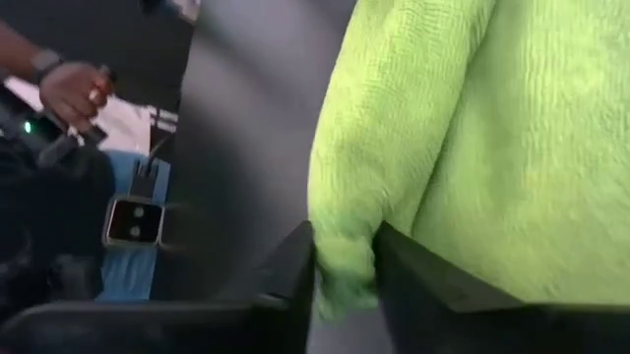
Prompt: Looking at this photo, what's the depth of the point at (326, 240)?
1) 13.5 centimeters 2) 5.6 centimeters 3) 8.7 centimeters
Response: 3

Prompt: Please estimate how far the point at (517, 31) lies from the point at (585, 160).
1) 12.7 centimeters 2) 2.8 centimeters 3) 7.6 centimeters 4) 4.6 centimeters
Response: 4

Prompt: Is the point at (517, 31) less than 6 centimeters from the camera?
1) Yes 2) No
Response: 2

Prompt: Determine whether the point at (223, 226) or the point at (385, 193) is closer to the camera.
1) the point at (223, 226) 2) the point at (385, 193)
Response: 2

